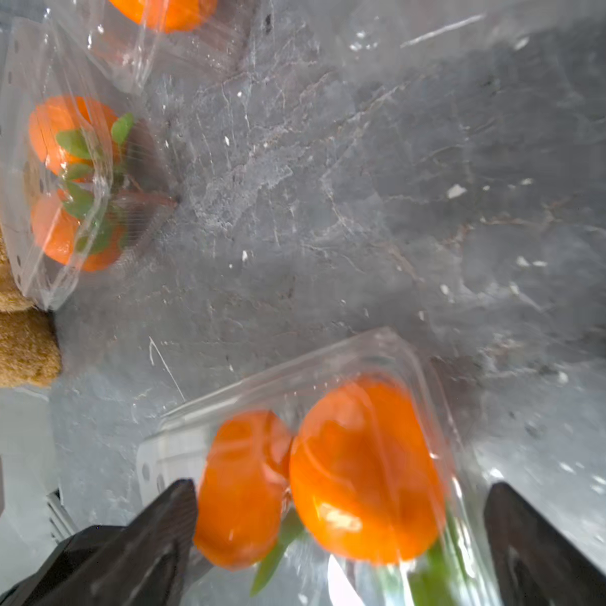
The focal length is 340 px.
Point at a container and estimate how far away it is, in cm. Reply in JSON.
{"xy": [347, 438], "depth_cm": 12.8}
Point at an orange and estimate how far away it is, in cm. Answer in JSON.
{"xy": [367, 489], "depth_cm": 11.9}
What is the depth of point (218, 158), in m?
0.222
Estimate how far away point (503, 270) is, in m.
0.133
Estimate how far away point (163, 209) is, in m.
0.266
